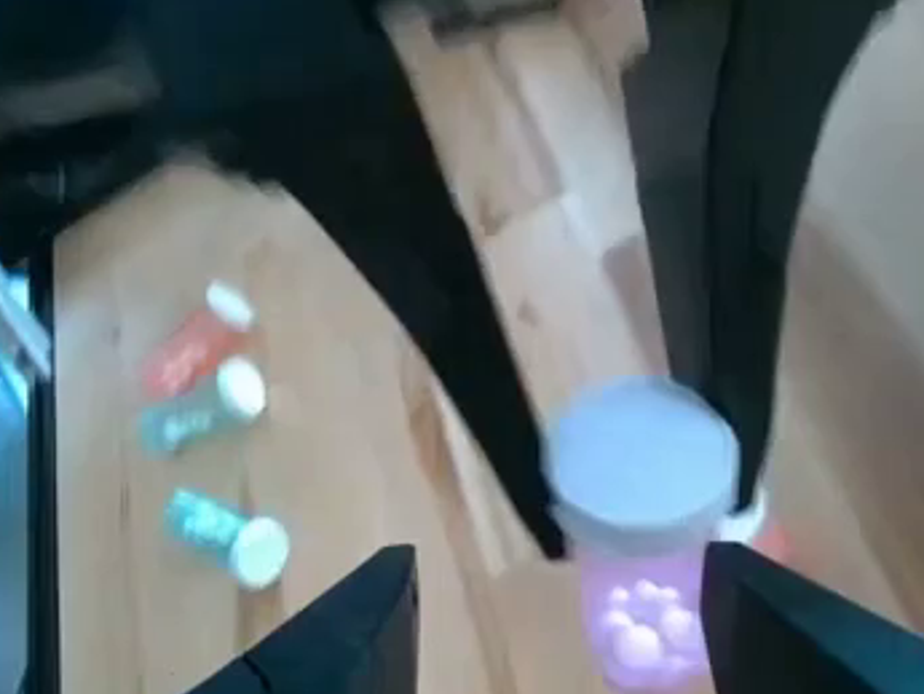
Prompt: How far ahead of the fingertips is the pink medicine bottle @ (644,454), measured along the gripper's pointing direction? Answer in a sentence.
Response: The axial distance from the jaws to the pink medicine bottle @ (644,454) is 1.6cm.

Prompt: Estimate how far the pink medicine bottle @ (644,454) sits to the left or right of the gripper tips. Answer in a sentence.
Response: Seen from the wrist camera, the pink medicine bottle @ (644,454) is offset from the fingertips by 1.1cm to the right.

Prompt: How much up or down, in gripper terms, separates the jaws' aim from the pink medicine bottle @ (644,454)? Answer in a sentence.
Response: Seen from the wrist camera, the pink medicine bottle @ (644,454) sits off the gripper axis vertically, at 1.0cm up.

